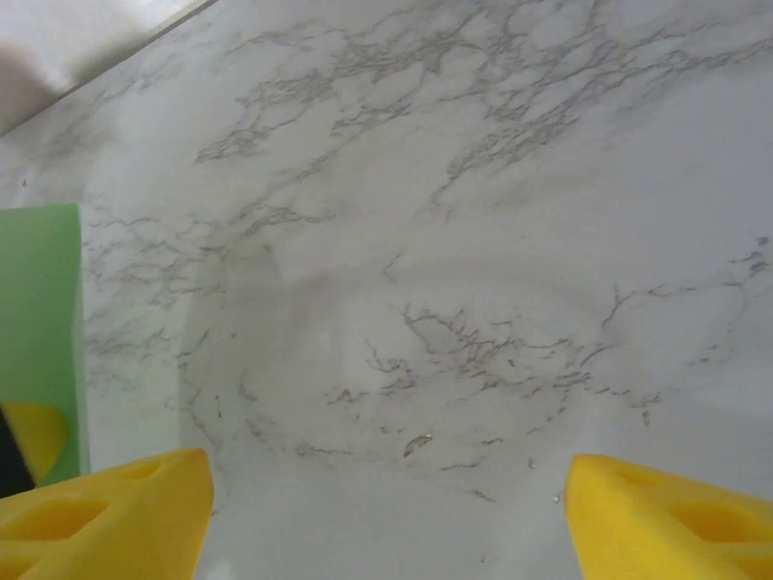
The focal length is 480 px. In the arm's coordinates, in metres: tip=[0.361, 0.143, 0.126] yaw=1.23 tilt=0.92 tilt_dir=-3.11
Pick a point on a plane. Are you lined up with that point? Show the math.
Plane: pixel (42, 328)
Going straight down, the gripper lands at: (512, 489)
Offset right in the image ≈ -0.188 m
Offset up in the image ≈ 0.066 m
Image right, in the arm's axes = (cos(yaw), sin(yaw)) = (cos(1.23), sin(1.23)) = (0.334, 0.942)
Image up, in the arm's axes = (-sin(yaw), cos(yaw)) = (-0.942, 0.334)
Move = offset right × image right + offset up × image up = -0.188 × (0.334, 0.942) + 0.066 × (-0.942, 0.334) = (-0.125, -0.155) m
New position = tip + move = (0.361, 0.143) + (-0.125, -0.155) = (0.236, -0.012) m
Distance to move = √((-0.125)² + (-0.155)²) = 0.199 m
Lined up (within 0.02 m)? 0.199 ≥ 0.02, so no
